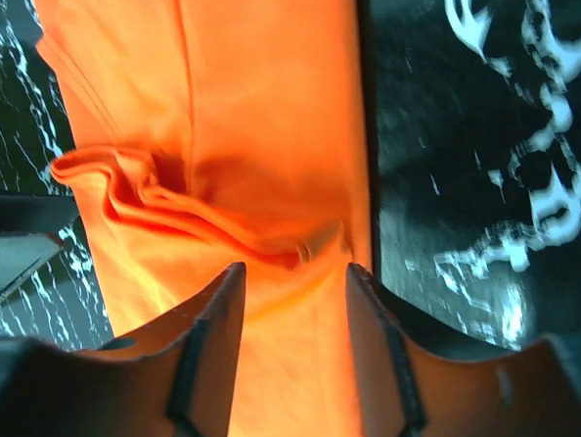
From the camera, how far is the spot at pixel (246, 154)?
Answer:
Close to 18.2 cm.
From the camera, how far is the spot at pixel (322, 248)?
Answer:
Close to 16.6 cm.
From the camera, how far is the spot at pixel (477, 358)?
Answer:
Close to 6.3 cm.
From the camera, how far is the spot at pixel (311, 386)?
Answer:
Close to 19.9 cm.
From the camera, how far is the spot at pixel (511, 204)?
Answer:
Close to 13.9 cm.
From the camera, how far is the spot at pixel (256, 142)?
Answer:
Close to 17.8 cm.
